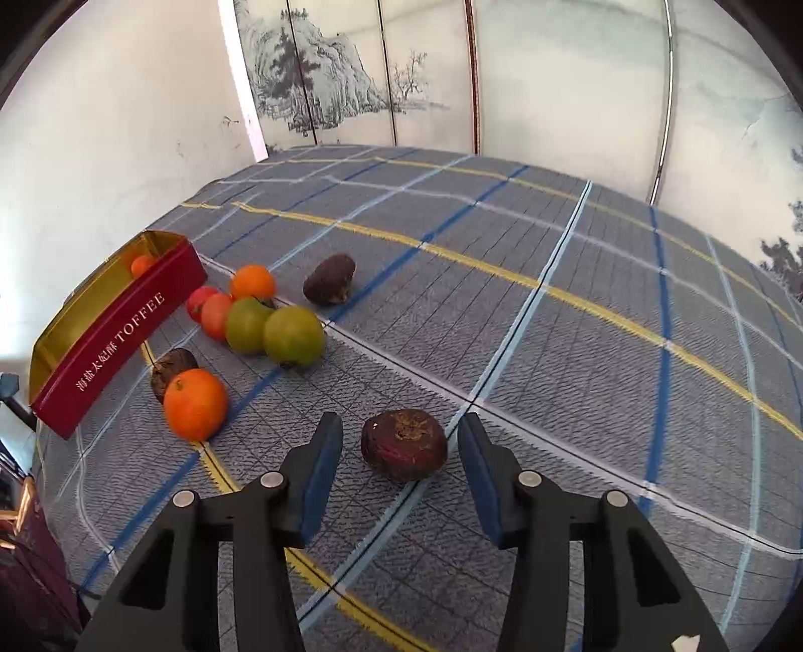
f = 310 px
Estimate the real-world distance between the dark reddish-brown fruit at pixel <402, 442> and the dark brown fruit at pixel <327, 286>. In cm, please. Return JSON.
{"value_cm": 11.7}
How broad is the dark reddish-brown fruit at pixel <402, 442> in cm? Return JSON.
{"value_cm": 3.4}
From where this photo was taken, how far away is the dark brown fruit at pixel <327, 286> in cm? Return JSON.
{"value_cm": 19.2}
